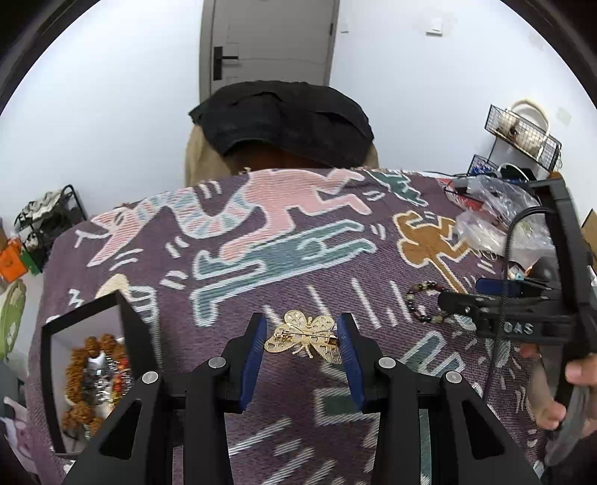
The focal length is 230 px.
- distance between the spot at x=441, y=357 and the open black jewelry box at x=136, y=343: 27 centimeters
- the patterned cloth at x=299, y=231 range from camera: 29 centimeters
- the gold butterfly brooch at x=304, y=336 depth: 12 centimeters
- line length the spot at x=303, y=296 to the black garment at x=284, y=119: 46 centimeters
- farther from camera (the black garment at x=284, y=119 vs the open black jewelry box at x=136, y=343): The black garment
